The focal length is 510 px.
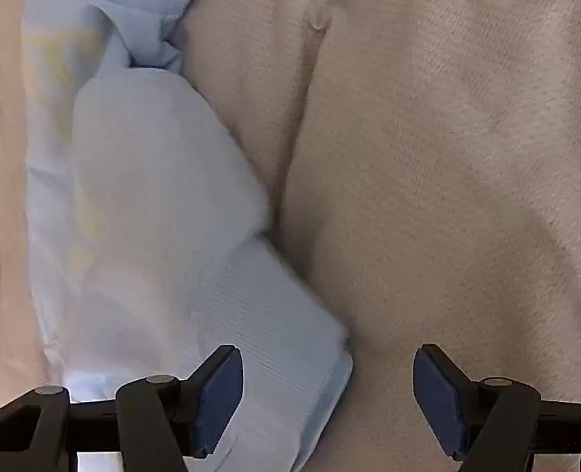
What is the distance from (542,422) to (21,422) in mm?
98

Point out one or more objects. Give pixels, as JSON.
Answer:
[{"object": "cuff", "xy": [270, 362]}]

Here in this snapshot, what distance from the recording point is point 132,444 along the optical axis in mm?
73

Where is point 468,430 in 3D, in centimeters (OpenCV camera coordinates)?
(3.4, 3.8, 8.9)

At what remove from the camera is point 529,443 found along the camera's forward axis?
0.070 meters

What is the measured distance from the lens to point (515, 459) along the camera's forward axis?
0.065 m

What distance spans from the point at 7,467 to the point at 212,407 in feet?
0.167

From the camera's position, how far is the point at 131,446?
7.3cm

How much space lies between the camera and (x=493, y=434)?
0.240ft

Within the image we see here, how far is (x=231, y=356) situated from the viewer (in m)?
0.124

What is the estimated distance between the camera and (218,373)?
0.113 meters

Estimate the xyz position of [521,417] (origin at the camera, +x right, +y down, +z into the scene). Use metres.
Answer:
(0.040, 0.032, 0.078)

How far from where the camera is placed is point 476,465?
65 mm
